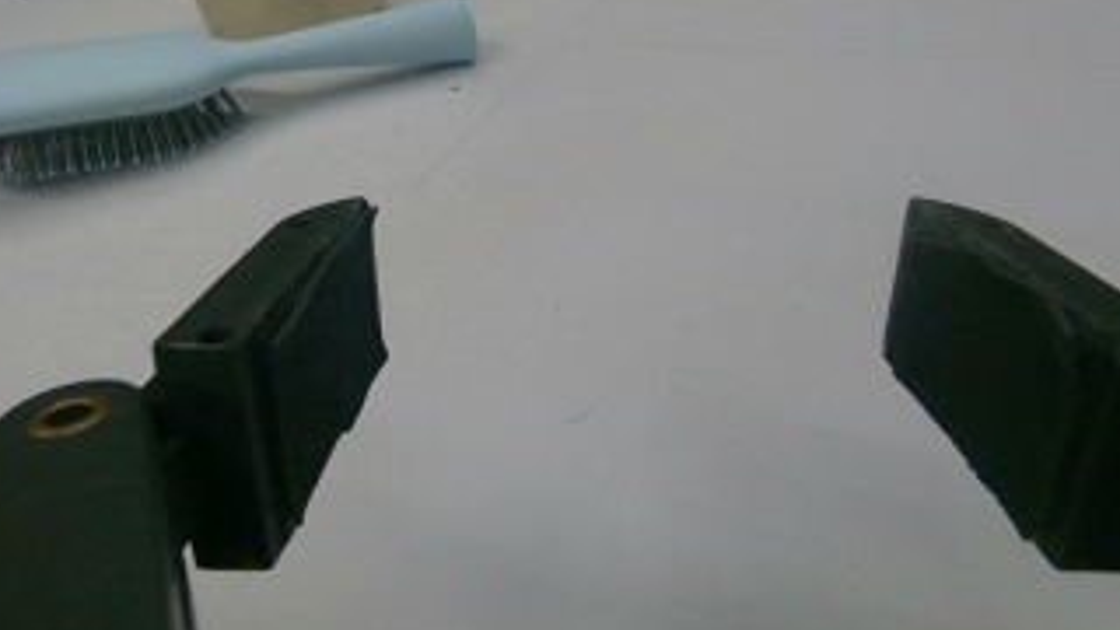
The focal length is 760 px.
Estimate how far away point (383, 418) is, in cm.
18.6
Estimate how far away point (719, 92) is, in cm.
30.1
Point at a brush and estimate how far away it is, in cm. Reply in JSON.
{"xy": [82, 110], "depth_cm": 28.4}
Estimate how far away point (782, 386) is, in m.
0.178
